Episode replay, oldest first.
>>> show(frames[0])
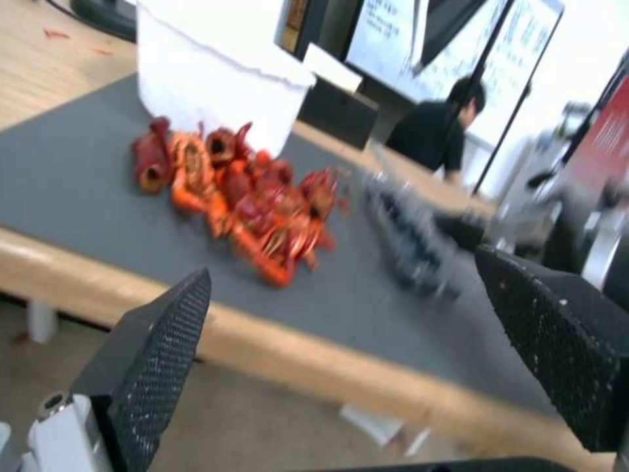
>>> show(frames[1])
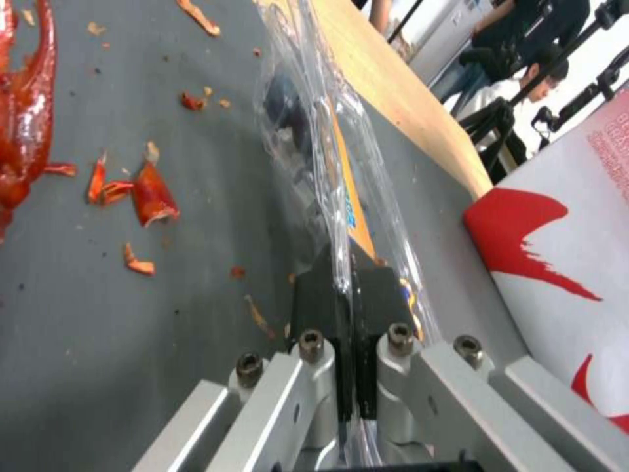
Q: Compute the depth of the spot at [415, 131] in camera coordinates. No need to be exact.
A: 0.44 metres
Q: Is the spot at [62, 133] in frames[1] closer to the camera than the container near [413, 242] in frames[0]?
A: yes
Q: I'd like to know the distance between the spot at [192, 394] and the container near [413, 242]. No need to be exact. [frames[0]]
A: 0.93 metres
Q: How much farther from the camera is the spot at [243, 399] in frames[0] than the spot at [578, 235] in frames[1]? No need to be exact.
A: 0.76 metres
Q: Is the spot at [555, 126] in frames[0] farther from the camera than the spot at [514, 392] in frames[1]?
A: yes
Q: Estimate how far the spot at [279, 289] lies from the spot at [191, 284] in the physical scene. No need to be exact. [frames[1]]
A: 0.04 metres
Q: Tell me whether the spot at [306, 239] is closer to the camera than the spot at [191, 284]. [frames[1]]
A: no
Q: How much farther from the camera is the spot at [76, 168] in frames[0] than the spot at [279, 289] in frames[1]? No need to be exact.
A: 0.10 metres
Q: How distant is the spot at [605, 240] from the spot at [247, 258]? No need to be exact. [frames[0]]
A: 0.25 metres
